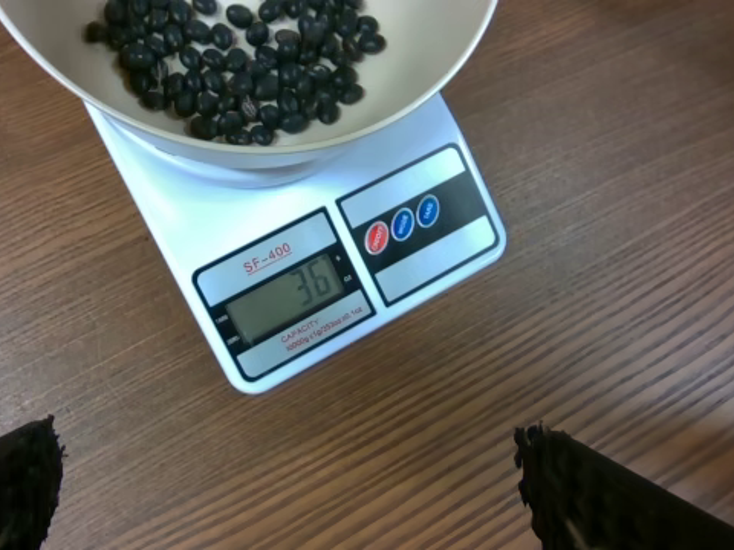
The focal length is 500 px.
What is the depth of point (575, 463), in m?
0.084
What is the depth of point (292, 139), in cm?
20.4
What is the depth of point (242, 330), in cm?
22.0
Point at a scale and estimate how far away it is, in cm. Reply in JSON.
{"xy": [306, 258], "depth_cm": 22.5}
